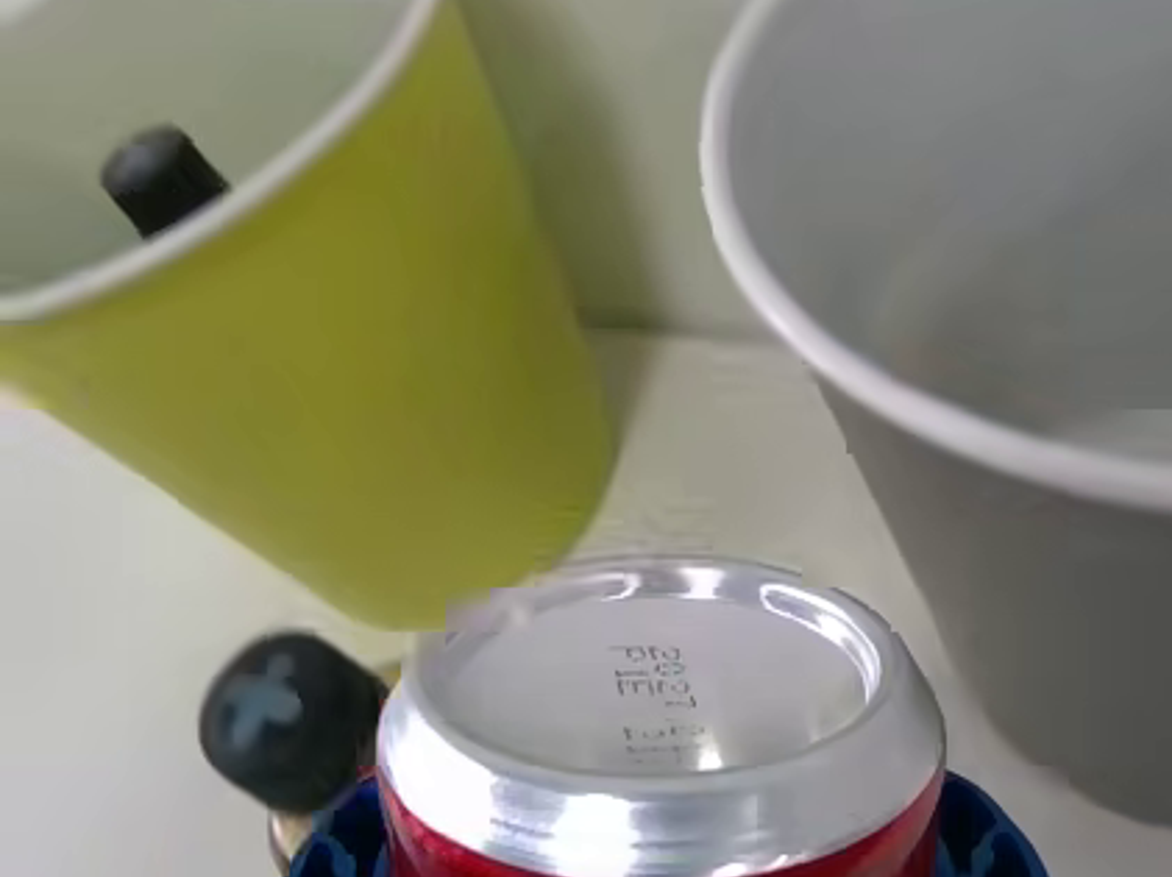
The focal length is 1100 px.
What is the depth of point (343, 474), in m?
0.357
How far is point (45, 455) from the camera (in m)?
0.591
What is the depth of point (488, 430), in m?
0.382
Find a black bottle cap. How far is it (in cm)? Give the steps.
Position in the image: (160, 176)
Endpoints: (123, 208), (196, 148)
Apparent span = √((196 − 123)² + (208 − 148)²) = 94 px
Real span ≈ 2.9 cm
Depth = focal length × real span ÷ apparent span = 1100 × 2.9 ÷ 94 = 33.9 cm
